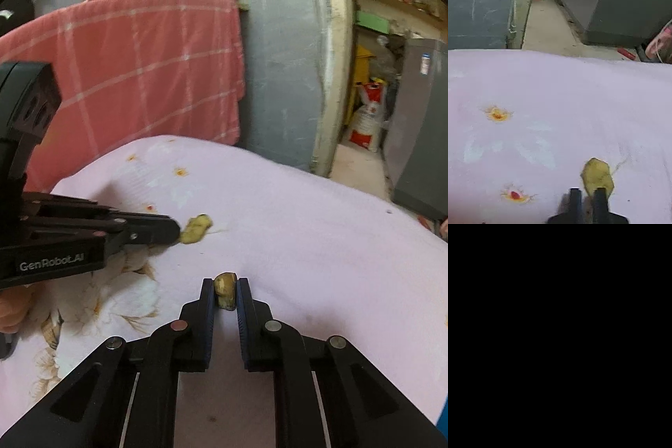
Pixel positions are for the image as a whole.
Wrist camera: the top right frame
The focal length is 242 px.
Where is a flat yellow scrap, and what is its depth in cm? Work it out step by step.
Location: (596, 174)
Edges: (581, 180), (612, 176)
Size in pixels = √((612 - 581)² + (180 - 176)²) = 31 px
True size ≈ 1.8 cm
Distance from the camera = focal length × true size / size in pixels = 242 × 1.8 / 31 = 14.1 cm
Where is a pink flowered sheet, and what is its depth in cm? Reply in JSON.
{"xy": [465, 223], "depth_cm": 8.8}
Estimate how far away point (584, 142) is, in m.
0.142
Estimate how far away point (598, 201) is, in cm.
10.9
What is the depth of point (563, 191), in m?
0.121
